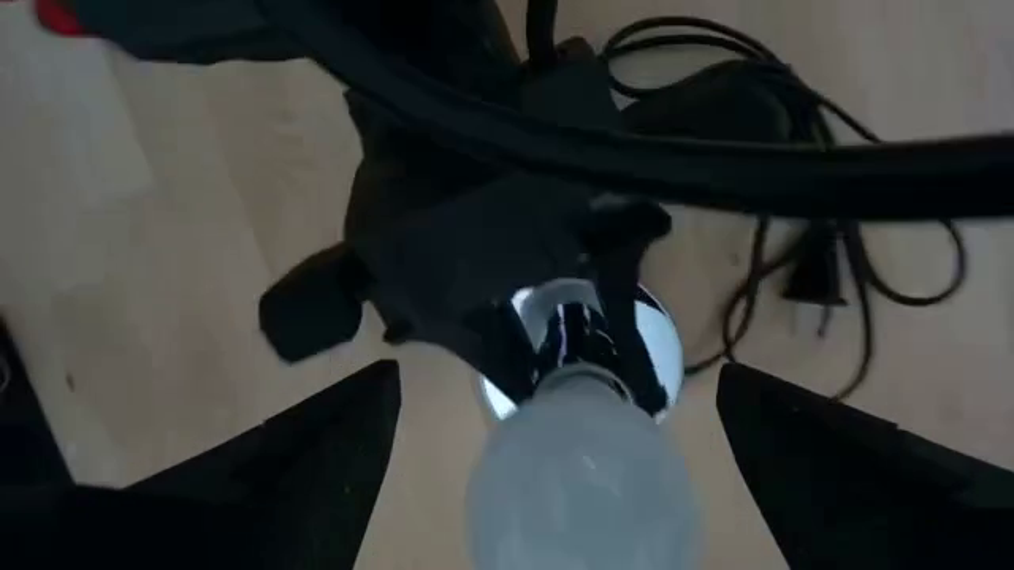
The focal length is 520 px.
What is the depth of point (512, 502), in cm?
12.2
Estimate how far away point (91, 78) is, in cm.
26.7
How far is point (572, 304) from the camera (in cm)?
23.5
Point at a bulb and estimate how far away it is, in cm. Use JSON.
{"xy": [579, 488], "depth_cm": 11.8}
